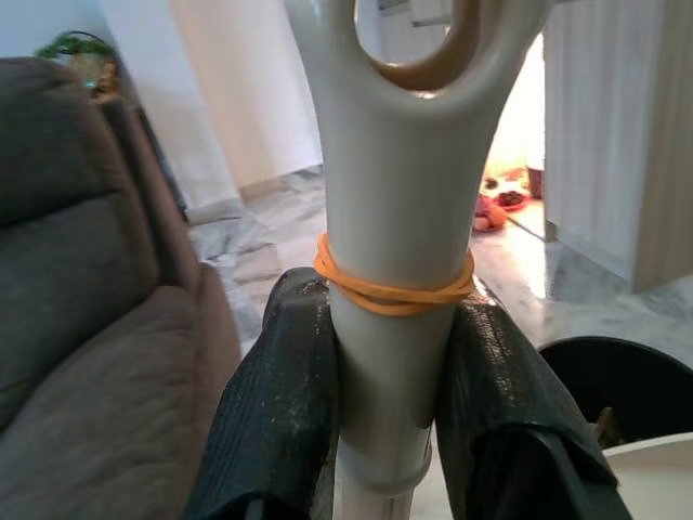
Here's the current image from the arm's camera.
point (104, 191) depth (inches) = 32.8
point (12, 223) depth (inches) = 32.5
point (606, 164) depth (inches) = 49.4
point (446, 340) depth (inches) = 2.9
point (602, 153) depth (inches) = 49.4
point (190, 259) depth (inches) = 37.0
